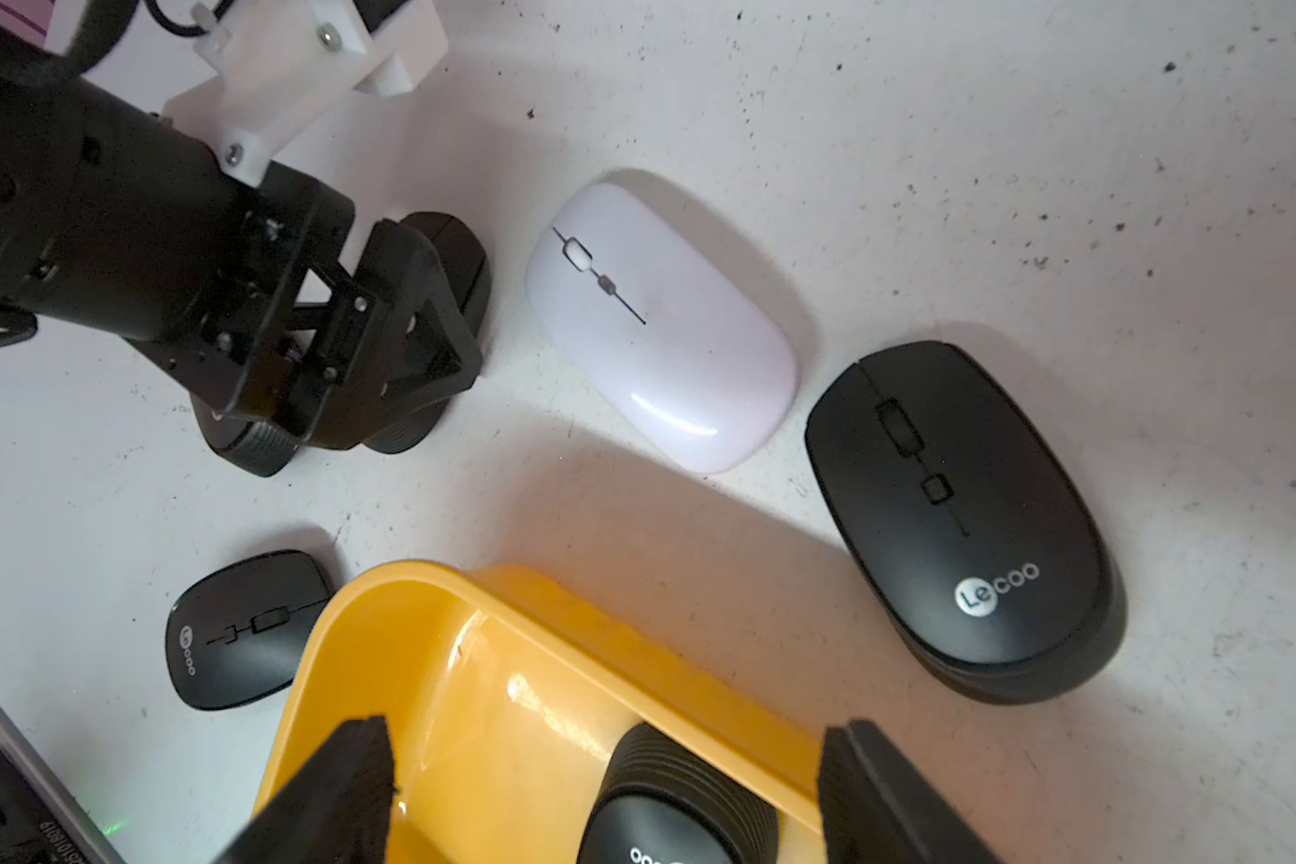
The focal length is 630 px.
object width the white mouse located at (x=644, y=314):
5.7 centimetres.
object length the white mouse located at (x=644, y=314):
10.9 centimetres.
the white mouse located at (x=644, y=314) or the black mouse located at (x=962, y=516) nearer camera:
The black mouse.
